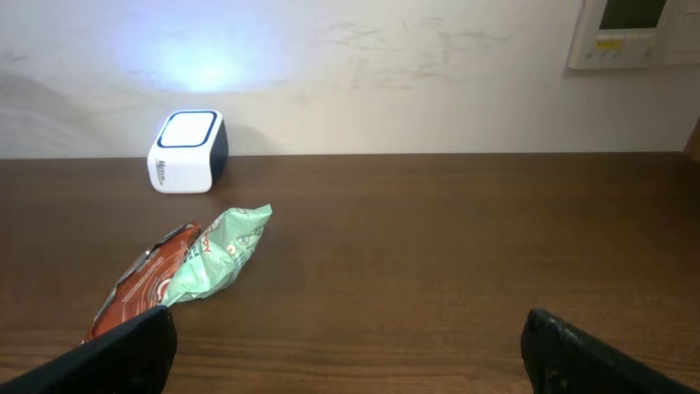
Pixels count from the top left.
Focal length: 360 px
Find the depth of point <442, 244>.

approximately 40.3 cm

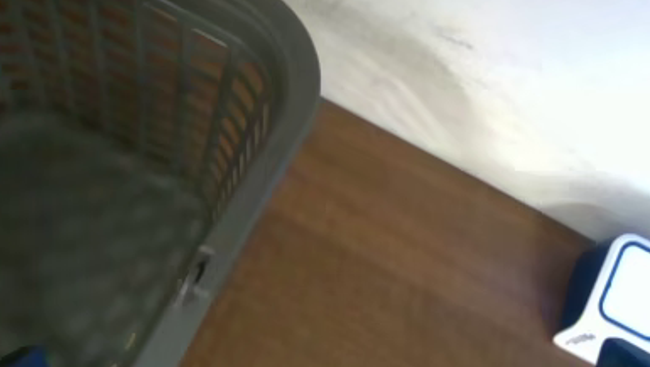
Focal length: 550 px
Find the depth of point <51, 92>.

approximately 49.9 cm

